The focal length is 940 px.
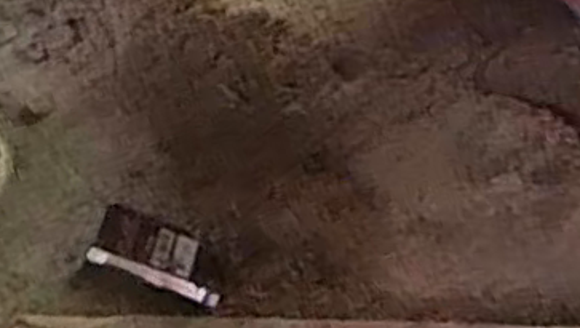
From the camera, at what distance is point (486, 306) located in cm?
60.4

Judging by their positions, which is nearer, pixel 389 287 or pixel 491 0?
pixel 389 287

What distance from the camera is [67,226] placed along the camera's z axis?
0.683 m

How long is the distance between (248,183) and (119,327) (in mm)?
187

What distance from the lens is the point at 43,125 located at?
0.713 meters

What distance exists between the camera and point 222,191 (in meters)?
0.695

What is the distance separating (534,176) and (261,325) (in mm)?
218

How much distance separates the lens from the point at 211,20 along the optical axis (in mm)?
701

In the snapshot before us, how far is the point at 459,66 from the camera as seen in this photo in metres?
0.688

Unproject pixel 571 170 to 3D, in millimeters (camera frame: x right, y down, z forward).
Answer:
(176, 4, 617)

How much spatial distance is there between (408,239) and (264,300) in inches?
4.41

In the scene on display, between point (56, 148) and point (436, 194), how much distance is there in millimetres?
285

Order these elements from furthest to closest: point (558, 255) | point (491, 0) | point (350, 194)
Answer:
point (491, 0) > point (350, 194) > point (558, 255)

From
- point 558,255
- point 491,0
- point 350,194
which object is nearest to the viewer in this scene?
point 558,255

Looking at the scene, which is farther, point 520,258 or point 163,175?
point 163,175

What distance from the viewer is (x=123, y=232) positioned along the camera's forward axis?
26.81 inches

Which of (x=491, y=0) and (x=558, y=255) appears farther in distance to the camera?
(x=491, y=0)

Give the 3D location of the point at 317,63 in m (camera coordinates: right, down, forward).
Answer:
(0.019, -0.072, 0.677)

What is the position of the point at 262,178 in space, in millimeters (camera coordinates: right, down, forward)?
(-20, 10, 685)

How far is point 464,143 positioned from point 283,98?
0.423 ft

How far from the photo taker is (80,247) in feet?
2.222

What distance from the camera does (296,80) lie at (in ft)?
2.218

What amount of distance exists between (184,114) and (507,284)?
26.5 centimetres
